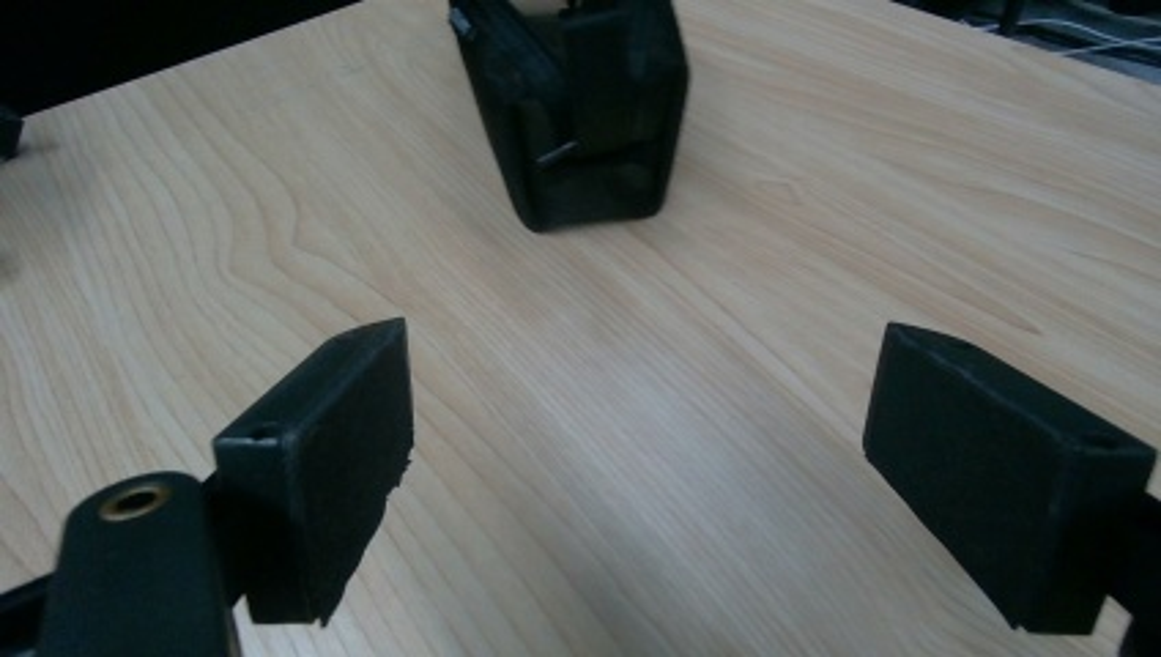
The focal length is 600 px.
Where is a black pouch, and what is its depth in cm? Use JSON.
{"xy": [579, 75], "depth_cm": 17.8}
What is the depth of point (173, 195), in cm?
26.2
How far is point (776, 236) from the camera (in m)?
0.227
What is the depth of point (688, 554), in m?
0.153
